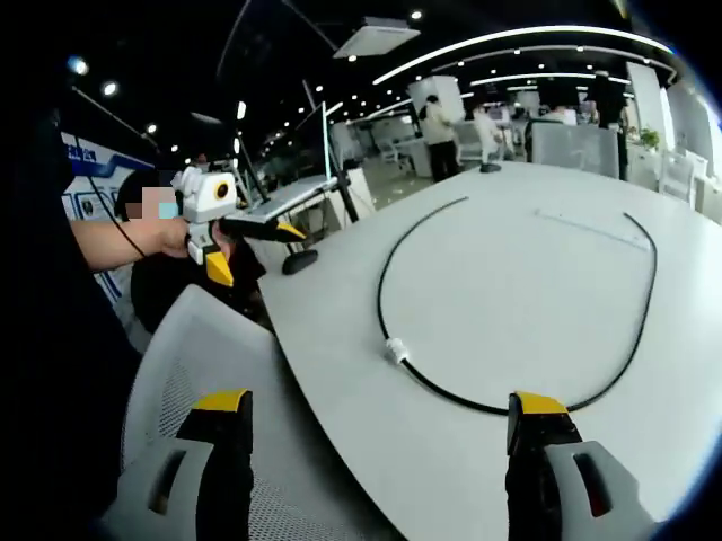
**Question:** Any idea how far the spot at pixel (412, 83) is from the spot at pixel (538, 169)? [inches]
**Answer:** around 206.9 in

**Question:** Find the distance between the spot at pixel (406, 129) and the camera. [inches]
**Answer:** around 186.8 in

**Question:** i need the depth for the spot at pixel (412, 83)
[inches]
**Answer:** around 160.0 in

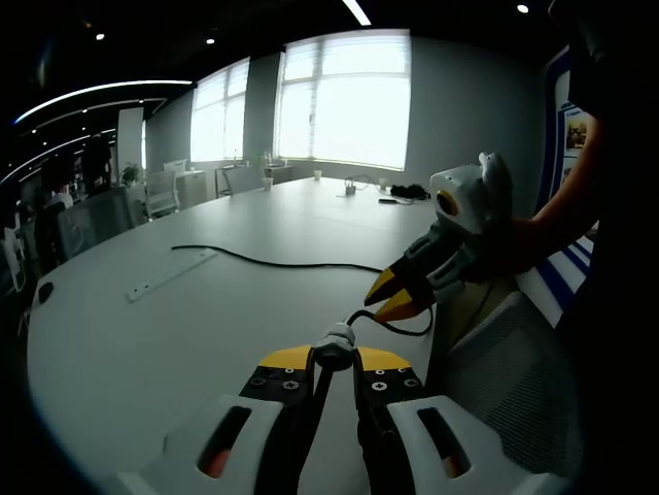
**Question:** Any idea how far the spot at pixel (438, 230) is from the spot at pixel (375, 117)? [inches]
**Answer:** around 99.5 in

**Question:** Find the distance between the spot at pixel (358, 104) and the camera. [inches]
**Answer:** around 87.3 in

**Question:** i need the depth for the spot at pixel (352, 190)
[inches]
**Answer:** around 58.9 in

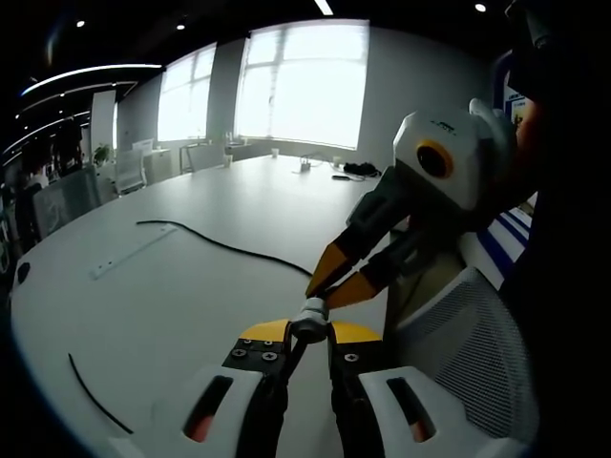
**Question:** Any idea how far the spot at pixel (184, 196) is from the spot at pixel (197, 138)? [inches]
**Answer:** around 125.4 in

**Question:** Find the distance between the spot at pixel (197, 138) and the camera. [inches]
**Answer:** around 120.3 in

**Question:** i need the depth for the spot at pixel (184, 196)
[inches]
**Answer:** around 29.3 in

